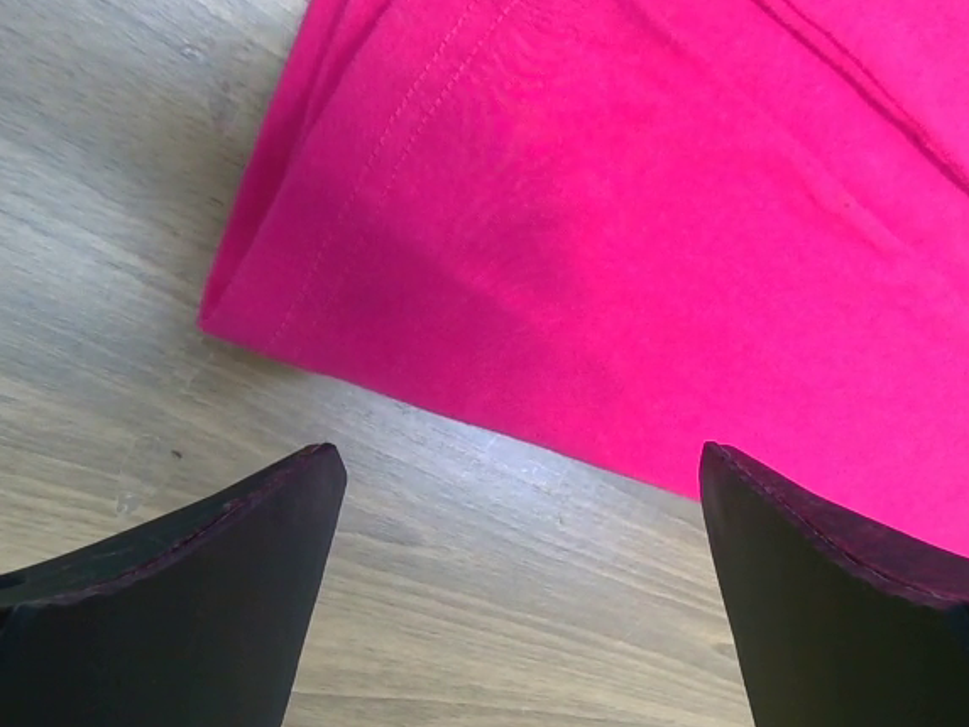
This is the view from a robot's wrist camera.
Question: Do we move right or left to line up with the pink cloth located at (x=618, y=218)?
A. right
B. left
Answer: A

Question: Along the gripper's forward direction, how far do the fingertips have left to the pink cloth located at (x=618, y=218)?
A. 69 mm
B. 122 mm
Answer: A

